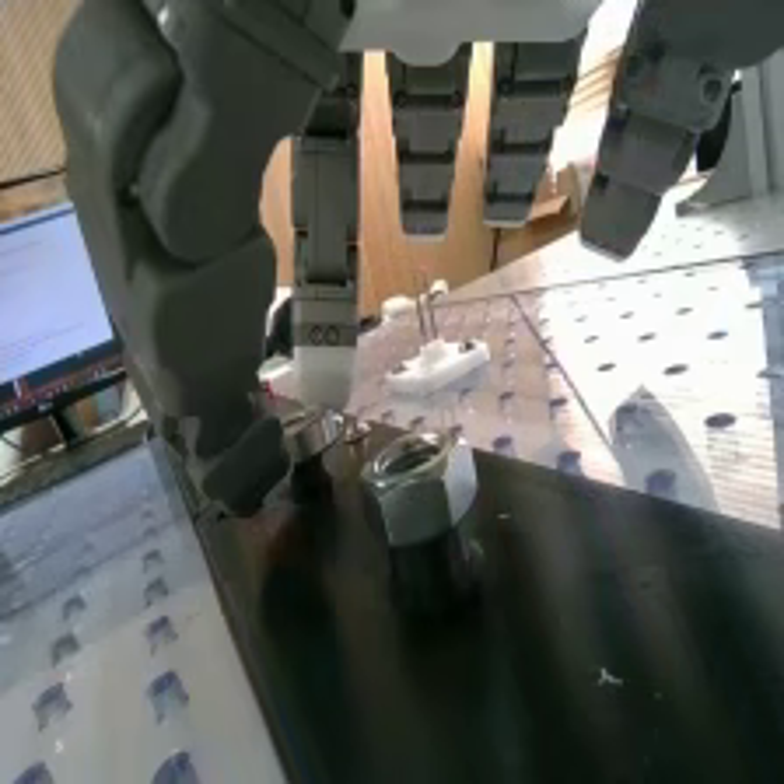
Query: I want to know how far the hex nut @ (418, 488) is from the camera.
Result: roughly 7.7 centimetres
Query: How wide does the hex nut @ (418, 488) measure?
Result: roughly 1.8 centimetres
